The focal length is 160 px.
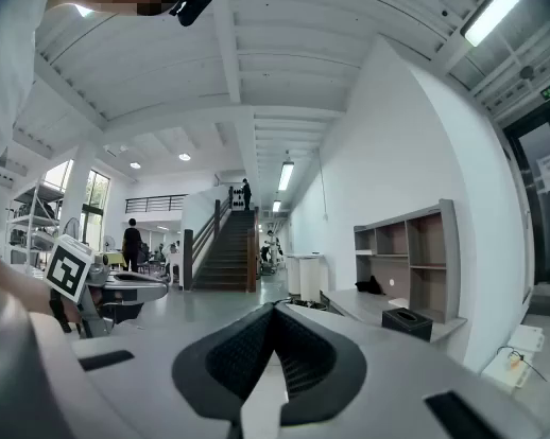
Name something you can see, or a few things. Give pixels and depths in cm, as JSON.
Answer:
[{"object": "black box", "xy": [408, 321], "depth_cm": 45.4}]

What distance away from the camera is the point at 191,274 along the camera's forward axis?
10.484ft

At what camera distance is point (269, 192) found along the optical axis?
4.805 m

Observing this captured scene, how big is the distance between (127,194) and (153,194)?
4.498ft

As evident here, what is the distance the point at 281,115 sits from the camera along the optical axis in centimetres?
206.3

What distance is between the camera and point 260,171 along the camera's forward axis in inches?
142.69

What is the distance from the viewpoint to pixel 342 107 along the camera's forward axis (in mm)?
1705

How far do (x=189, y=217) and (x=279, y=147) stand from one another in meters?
2.589

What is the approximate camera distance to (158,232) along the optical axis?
494.8 cm

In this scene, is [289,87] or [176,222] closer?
[289,87]

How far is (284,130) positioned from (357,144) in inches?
49.60

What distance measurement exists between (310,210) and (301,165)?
1011 mm

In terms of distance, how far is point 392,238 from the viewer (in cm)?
108.3

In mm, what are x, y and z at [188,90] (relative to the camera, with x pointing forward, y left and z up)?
(1506, 1034, 1561)

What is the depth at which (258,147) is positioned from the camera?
278.8cm

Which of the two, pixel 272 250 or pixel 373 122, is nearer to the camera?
pixel 373 122

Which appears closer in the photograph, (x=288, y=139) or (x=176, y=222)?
(x=288, y=139)

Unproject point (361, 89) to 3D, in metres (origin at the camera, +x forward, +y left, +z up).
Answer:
(1.298, -0.893, 1.367)
